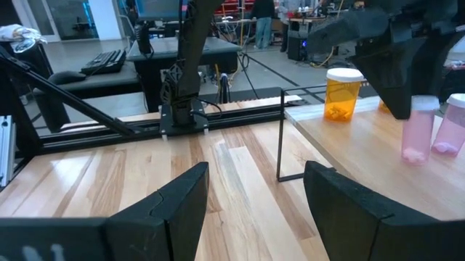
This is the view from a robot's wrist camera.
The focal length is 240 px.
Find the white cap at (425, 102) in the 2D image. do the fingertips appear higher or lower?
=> lower
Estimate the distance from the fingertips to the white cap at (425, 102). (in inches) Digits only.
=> 7.7
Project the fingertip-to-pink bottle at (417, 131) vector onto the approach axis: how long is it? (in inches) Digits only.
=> 4.5
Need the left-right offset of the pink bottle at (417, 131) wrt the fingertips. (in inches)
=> 6.5 to the right
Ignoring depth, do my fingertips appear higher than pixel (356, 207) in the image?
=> yes
